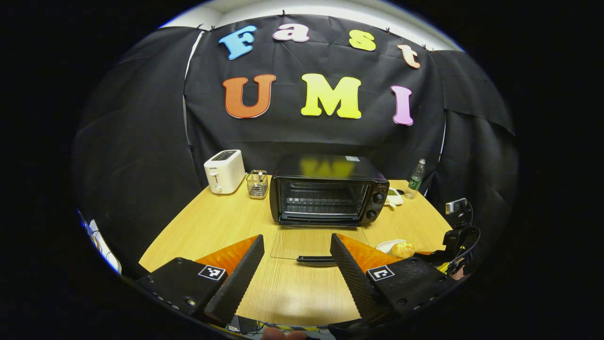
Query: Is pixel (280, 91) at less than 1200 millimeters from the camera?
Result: Yes
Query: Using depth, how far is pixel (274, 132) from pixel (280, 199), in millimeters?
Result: 497 millimeters
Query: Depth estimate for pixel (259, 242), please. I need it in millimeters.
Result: 127 millimeters
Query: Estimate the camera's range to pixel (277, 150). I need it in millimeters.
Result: 797 millimeters
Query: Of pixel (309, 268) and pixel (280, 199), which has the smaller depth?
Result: Pixel (309, 268)
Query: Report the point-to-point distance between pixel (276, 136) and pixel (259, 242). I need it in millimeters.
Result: 716 millimeters
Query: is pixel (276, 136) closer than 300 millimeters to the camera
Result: No
